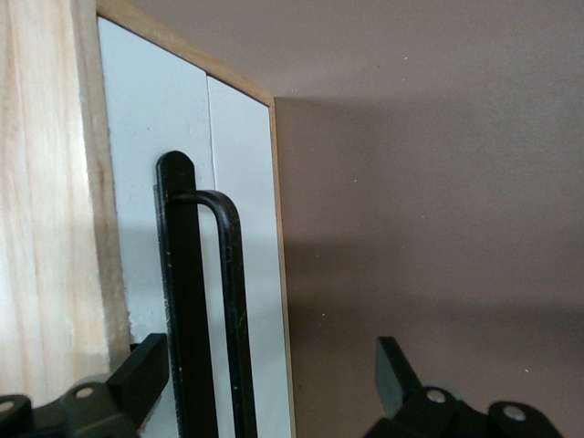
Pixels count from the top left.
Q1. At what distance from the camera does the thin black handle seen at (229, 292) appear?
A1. 6.7 inches

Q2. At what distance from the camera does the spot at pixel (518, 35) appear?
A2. 10.3 inches

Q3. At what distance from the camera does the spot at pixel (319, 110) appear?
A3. 12.3 inches

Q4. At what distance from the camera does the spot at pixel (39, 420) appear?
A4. 3.9 inches

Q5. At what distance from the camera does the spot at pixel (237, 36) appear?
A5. 13.0 inches

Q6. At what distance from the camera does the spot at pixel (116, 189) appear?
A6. 5.7 inches

